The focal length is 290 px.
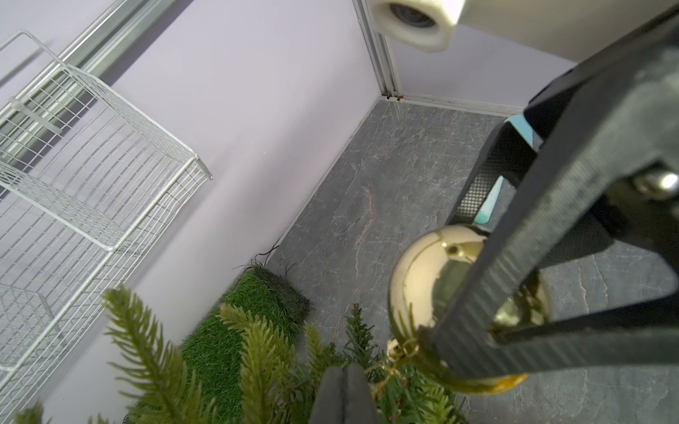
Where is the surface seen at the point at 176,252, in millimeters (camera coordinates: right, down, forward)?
(-264, 62, 466)

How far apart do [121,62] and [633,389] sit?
26.07 inches

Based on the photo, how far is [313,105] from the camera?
22.97 inches

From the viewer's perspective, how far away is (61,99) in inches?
11.87

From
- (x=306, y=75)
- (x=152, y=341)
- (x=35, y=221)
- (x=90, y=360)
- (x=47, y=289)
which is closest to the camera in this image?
(x=152, y=341)

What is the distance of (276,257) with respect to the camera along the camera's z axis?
579 mm

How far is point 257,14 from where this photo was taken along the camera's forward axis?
451 millimetres

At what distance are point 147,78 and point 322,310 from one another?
396mm

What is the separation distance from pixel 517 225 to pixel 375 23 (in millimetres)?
80

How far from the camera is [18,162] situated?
297mm

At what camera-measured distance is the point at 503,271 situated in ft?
0.235

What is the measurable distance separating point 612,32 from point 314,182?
1.887ft

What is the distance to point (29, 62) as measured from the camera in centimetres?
28.4

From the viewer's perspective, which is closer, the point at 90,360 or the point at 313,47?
the point at 90,360

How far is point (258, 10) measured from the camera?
1.480 feet

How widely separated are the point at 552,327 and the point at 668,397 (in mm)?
378

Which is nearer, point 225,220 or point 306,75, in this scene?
point 225,220

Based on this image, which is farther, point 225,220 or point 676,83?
point 225,220

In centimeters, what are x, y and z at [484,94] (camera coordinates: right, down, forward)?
(27.8, -21.0, 56.5)

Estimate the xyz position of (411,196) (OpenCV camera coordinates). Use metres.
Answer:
(0.130, -0.026, 0.528)

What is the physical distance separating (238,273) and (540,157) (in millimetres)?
565

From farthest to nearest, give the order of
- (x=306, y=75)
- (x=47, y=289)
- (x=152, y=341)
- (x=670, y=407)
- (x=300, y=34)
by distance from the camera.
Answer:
(x=306, y=75), (x=300, y=34), (x=47, y=289), (x=670, y=407), (x=152, y=341)

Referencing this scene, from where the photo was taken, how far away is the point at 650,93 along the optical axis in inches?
2.06
